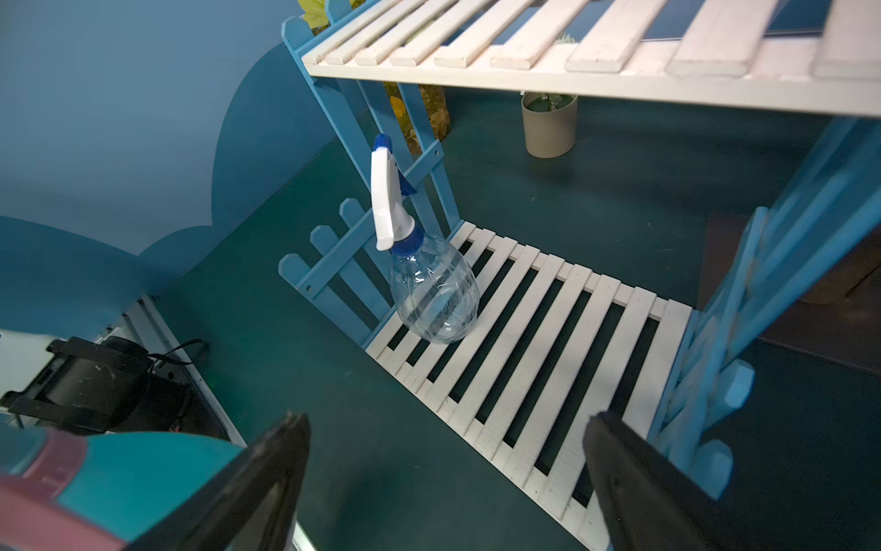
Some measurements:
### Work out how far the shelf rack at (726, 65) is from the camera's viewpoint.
Approximately 88 millimetres.

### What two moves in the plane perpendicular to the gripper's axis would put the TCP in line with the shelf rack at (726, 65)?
81 millimetres to the right and 97 millimetres up.

